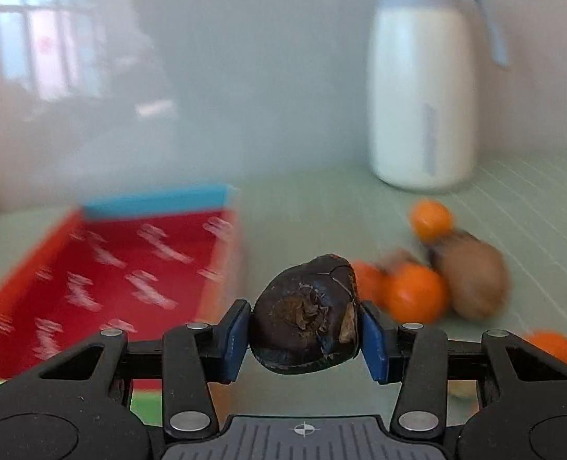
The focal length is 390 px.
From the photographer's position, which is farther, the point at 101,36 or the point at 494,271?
the point at 101,36

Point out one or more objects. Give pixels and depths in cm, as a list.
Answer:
- dark wrinkled fruit [305, 313]: 11.7 cm
- brown kiwi [473, 280]: 21.2 cm
- red-lined box [112, 277]: 32.4 cm

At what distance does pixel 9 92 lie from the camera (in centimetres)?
47.9

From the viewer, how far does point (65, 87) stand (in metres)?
0.48

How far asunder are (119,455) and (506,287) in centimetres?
22.8

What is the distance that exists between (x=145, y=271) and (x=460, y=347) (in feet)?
0.95

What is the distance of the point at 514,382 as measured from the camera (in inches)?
2.61

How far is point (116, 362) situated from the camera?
81 mm

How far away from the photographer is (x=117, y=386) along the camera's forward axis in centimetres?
7.7

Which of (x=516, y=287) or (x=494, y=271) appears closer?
(x=494, y=271)

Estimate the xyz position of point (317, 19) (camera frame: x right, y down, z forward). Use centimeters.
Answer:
(4.1, -27.1, 44.7)

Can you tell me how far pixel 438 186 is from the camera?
0.41 metres

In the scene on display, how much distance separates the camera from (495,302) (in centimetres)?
20.6

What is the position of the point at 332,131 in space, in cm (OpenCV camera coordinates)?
(6.5, -13.4, 51.3)

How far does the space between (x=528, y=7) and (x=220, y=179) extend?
52.6cm

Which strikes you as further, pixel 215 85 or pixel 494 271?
pixel 215 85

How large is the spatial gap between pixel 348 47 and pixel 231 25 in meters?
0.16

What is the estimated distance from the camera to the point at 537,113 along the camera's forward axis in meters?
0.48
